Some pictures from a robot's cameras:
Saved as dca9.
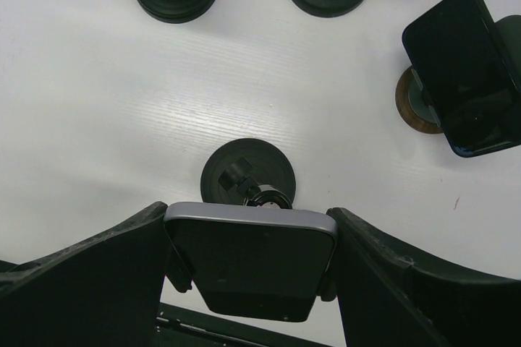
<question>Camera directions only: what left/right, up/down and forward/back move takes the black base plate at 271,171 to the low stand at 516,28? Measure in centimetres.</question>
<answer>right 20.2, up 12.1, back 11.9</answer>
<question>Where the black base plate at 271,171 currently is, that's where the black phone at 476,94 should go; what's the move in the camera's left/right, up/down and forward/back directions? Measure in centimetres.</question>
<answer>left 18.8, down 7.3, forward 9.0</answer>
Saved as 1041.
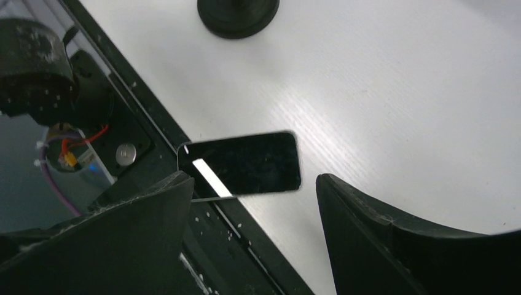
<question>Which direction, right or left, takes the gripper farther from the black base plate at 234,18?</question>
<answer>right</answer>
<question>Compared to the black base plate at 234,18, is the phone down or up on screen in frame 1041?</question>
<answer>down</answer>
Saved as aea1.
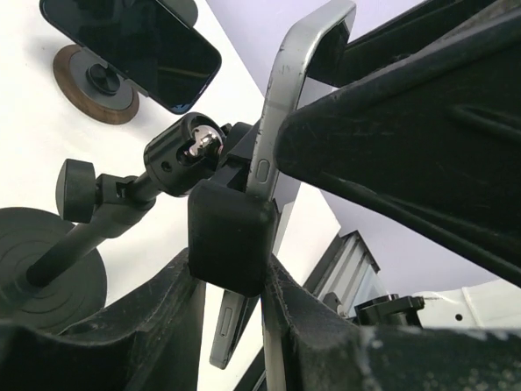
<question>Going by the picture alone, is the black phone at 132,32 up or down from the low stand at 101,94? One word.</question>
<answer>up</answer>
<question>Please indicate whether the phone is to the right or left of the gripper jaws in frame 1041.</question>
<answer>left</answer>
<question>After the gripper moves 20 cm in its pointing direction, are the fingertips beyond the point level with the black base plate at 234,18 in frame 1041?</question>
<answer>no</answer>
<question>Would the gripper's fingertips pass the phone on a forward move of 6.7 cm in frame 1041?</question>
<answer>no</answer>
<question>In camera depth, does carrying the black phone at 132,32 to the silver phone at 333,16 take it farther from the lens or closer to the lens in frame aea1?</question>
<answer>closer</answer>
